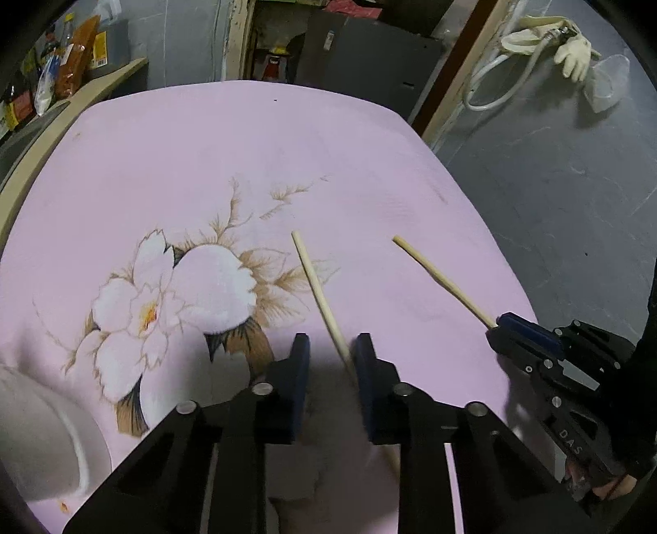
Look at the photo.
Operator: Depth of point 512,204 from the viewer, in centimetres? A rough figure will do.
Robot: 63
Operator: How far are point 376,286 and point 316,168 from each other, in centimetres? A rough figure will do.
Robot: 10
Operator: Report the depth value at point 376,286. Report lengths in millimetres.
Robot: 147
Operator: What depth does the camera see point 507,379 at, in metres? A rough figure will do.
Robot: 0.14
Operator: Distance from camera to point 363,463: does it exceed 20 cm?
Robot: no
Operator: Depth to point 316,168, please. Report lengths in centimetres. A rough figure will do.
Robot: 18
